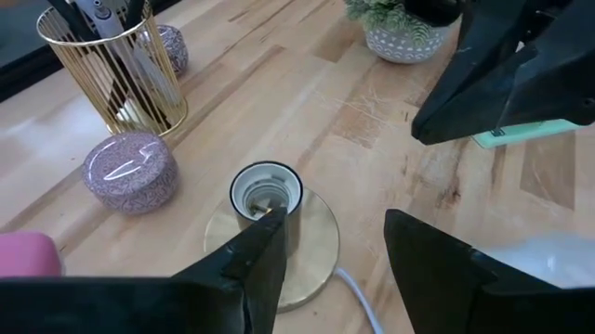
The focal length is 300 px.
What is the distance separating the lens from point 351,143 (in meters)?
0.28

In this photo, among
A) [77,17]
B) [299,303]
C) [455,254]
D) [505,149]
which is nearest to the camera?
[455,254]

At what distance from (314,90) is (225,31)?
162 mm

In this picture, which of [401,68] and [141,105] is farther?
[401,68]

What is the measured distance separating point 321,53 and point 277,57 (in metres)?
0.05

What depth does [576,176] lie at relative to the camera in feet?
0.86

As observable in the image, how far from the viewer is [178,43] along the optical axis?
12.10 inches

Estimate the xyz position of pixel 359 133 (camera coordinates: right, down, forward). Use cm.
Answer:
(5.6, -3.4, 28.5)

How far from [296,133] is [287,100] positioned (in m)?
0.05

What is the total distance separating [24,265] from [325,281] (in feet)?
0.52

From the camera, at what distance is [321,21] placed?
0.41 m

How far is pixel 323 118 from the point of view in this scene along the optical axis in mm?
296

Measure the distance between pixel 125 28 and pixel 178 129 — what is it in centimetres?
9.2

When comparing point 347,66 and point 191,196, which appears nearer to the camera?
point 191,196

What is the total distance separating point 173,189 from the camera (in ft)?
0.75

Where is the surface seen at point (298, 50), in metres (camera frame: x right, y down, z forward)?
(-0.001, -0.144, 0.364)

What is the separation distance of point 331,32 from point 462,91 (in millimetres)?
307

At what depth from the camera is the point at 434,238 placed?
0.08 meters

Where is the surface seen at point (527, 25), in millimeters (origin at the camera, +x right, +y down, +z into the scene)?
(99, -63, 129)

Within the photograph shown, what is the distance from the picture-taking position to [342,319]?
19.6 cm

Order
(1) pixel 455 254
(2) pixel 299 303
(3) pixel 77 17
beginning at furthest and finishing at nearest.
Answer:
1. (3) pixel 77 17
2. (2) pixel 299 303
3. (1) pixel 455 254

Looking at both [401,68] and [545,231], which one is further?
[401,68]

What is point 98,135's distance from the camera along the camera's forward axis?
0.907 feet
